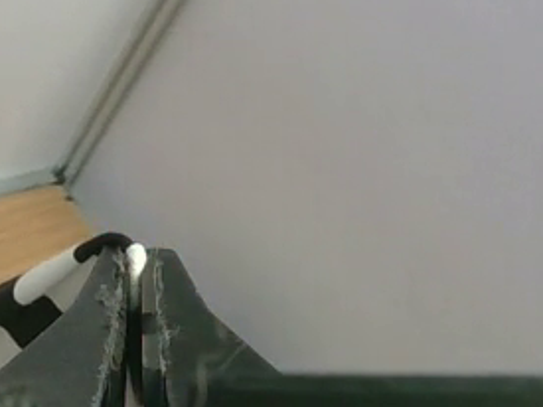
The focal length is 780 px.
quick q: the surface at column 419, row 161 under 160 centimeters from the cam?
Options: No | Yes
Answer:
Yes
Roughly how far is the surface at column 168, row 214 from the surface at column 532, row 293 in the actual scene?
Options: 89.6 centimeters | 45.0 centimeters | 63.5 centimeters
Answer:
45.0 centimeters
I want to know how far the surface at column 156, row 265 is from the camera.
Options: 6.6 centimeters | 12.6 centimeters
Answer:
12.6 centimeters
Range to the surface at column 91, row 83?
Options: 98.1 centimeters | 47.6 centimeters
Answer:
98.1 centimeters
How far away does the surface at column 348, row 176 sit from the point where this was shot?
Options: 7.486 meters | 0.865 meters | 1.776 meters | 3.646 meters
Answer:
0.865 meters
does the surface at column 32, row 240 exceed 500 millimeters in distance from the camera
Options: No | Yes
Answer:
Yes
